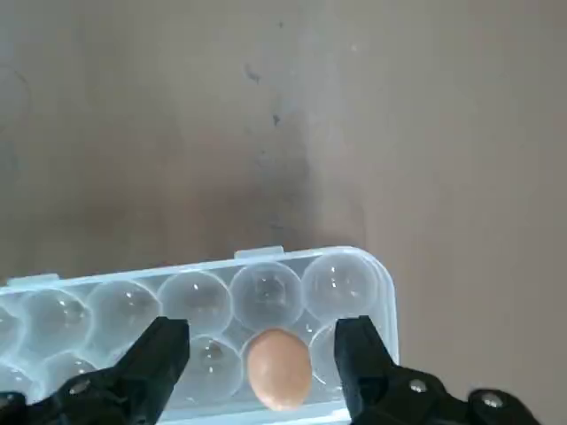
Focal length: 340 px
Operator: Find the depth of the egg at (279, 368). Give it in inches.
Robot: Depth: 8.4 inches.
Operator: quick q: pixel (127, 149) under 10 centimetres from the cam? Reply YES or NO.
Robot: NO
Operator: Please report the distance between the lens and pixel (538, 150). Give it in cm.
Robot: That's 23.7 centimetres.
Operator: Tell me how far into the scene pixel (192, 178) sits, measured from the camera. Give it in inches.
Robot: That's 9.4 inches.
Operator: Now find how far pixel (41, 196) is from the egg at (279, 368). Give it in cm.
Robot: They're about 20.2 centimetres apart.
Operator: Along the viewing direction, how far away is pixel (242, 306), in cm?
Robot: That's 23.1 centimetres.
